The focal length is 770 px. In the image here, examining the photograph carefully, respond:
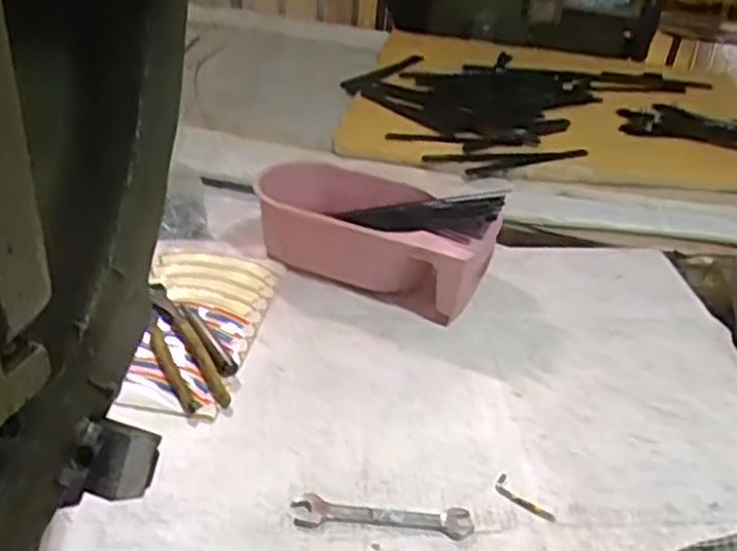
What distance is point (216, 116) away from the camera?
42.72 inches

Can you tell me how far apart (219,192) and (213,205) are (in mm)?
22

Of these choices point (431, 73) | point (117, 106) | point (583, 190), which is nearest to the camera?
point (117, 106)

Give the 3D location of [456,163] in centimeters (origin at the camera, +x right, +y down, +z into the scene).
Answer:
(12.6, -16.0, 110.3)

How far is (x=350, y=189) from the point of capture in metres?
0.933

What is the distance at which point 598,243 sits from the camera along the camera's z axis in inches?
40.36

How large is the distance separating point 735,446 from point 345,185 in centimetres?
50.7

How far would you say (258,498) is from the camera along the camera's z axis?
2.074ft

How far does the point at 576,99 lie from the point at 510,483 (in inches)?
34.44

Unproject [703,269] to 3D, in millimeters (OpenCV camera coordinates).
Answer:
(448, -8, 1028)

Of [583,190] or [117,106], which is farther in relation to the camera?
[583,190]

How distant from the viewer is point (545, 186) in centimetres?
109.4

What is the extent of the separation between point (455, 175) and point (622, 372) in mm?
403

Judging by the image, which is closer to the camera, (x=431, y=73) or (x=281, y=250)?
(x=281, y=250)

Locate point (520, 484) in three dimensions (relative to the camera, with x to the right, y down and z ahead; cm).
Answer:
(13.1, 18.1, 66.5)

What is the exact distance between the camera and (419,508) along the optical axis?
64.1 cm

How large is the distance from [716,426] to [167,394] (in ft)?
1.746

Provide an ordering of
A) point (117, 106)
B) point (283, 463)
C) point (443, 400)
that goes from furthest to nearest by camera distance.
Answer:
point (443, 400)
point (283, 463)
point (117, 106)

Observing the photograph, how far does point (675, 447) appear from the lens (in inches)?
28.34

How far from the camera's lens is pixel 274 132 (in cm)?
110.9

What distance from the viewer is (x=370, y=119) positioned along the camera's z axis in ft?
3.764

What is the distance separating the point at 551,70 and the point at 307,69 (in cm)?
49.7

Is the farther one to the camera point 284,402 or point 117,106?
point 284,402
